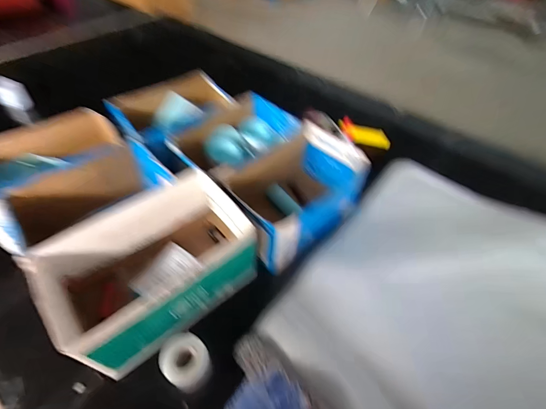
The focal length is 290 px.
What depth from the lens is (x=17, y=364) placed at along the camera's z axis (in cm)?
47.7

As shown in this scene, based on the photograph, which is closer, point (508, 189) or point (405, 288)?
point (405, 288)

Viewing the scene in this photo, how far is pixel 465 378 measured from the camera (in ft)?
1.650

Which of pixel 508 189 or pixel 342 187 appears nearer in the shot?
pixel 342 187

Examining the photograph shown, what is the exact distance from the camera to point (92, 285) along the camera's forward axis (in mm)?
542

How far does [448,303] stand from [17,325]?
0.815 metres

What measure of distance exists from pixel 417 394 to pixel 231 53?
126.3 cm

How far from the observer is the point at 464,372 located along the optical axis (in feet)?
1.664

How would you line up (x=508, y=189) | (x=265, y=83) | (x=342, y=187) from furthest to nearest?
1. (x=265, y=83)
2. (x=508, y=189)
3. (x=342, y=187)

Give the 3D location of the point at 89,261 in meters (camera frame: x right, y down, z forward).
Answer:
(-0.308, 0.096, 0.484)

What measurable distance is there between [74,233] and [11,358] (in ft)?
0.811

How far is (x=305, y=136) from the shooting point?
71.0cm

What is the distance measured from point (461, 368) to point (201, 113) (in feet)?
2.582

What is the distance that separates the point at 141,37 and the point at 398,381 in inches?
71.86

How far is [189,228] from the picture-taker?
0.661 metres

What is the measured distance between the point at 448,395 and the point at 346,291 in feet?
1.049

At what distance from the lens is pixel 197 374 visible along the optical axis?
0.438 metres

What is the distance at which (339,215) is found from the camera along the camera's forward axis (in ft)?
2.215

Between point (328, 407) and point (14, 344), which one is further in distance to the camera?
point (14, 344)

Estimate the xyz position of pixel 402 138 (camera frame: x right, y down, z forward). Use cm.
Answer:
(53.6, -27.5, 120.2)

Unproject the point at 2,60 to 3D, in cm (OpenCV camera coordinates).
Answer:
(-110.4, -59.0, 117.7)

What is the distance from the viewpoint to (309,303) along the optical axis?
1.782 feet

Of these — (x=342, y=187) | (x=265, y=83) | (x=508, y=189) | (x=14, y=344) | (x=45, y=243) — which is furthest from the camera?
(x=265, y=83)
